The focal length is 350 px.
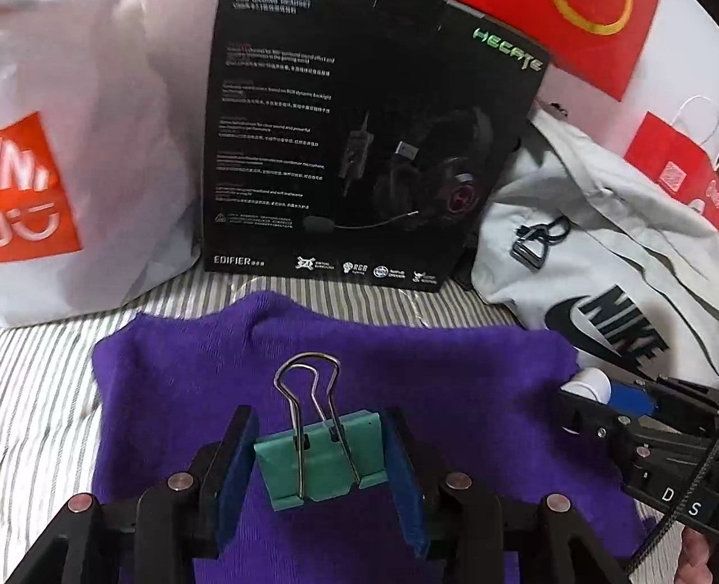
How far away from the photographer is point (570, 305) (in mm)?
258

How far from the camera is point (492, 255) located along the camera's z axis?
0.295 metres

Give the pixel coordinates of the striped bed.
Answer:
[19,386]

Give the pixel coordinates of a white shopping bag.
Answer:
[40, 149]

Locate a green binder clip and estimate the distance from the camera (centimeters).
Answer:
(320, 460), 9.8 centimeters

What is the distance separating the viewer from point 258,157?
0.665ft

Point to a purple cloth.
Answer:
(210,386)

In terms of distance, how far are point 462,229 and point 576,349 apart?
0.144 metres

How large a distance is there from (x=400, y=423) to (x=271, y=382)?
117mm

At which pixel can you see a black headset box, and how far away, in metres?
[369,121], 0.198 metres

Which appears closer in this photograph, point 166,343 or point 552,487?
point 166,343

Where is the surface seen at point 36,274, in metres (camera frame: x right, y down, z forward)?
(-0.182, -0.016, 0.134)

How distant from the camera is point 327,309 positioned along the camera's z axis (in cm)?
26.9

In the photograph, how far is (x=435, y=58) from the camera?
17.2 cm

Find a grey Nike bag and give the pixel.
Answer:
(606, 250)

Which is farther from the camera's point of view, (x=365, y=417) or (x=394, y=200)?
(x=394, y=200)

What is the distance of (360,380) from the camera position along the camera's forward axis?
0.712 feet

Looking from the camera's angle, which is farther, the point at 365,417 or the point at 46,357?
the point at 46,357

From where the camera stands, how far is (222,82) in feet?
0.531

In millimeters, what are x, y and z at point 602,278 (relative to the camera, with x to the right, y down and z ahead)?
(208, -17, 242)

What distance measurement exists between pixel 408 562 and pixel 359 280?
8.54 inches

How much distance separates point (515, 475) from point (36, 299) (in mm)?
343

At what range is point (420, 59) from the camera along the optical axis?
0.172 meters
